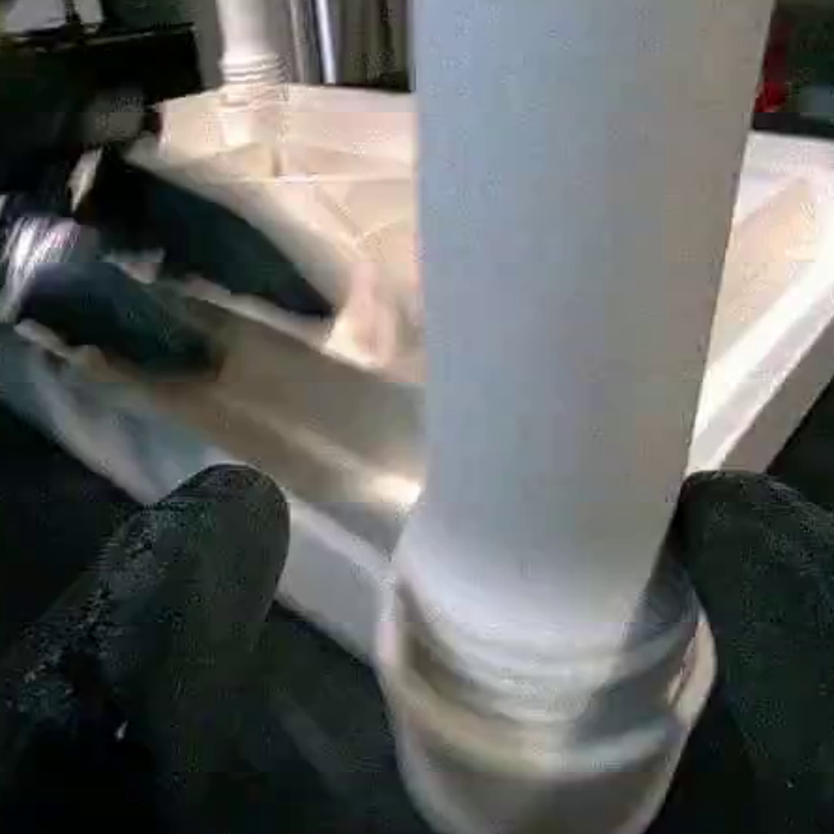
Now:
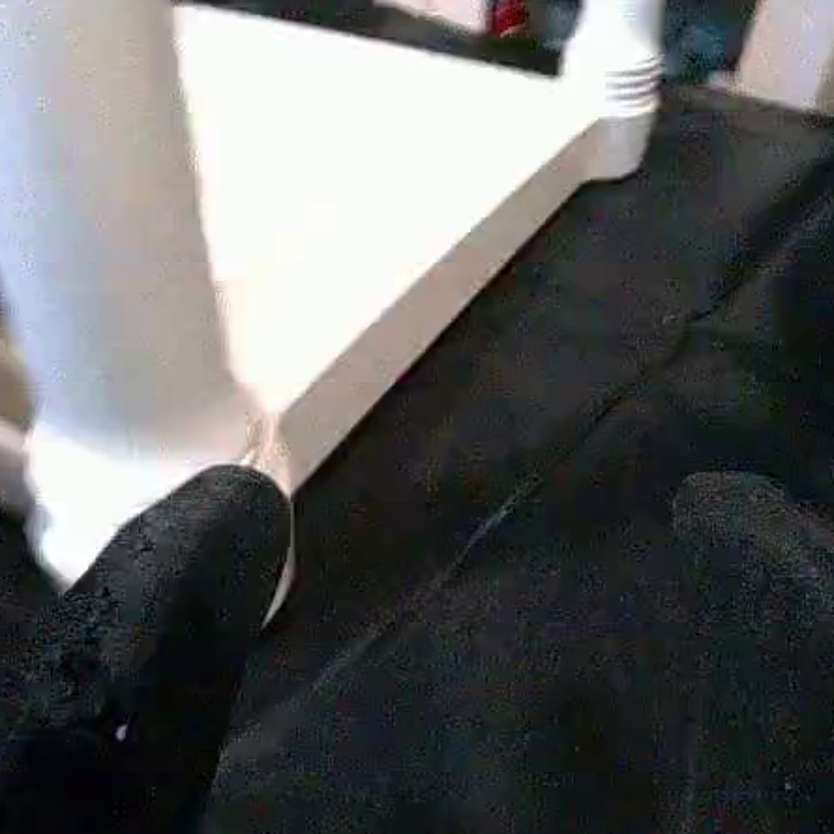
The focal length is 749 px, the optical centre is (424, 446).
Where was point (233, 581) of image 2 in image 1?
on the gripper
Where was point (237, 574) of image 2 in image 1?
on the gripper
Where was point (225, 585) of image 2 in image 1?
on the gripper
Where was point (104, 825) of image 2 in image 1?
on the gripper
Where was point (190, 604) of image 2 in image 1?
on the gripper
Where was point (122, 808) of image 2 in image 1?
on the gripper
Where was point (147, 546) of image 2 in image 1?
on the gripper
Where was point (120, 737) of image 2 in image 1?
on the gripper
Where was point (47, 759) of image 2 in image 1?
on the gripper
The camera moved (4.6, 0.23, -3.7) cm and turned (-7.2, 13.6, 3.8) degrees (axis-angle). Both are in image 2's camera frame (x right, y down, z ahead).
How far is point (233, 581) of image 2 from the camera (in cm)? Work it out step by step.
Same point in image 1: it moves with the camera, so can't triangulate
Depth ≈ 8.6 cm
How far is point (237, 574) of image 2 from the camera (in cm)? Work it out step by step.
Same point in image 1: it moves with the camera, so can't triangulate
Depth ≈ 8.7 cm
